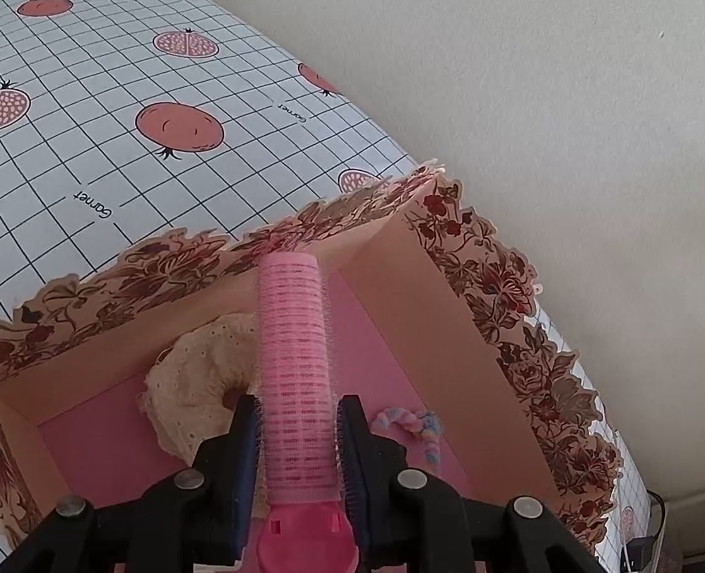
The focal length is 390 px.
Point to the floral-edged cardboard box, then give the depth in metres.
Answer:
(486,278), 0.199 metres

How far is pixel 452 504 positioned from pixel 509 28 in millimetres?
409

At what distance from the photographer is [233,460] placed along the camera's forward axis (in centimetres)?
8.0

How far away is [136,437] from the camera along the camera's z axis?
0.156 metres

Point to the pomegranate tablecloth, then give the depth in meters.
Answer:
(45,158), 0.187 meters

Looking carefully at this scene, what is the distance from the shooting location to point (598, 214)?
0.369 m

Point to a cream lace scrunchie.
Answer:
(196,373)

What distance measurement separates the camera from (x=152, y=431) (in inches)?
6.35

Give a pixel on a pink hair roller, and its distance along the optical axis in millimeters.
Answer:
[295,341], 112 millimeters

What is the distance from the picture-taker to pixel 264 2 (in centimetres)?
39.2

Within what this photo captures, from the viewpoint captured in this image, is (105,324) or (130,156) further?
(130,156)

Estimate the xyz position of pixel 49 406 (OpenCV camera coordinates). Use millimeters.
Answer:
(-129, 51, 124)

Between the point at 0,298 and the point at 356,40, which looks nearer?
the point at 0,298

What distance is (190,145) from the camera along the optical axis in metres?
0.254

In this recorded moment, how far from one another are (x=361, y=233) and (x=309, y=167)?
0.398ft

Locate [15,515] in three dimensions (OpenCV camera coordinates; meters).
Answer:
(-0.080, 0.056, 0.055)

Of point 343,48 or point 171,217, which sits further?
point 343,48

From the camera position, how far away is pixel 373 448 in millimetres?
89

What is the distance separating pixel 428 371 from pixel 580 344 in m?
0.351

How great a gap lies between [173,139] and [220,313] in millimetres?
155

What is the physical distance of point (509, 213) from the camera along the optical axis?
0.429m
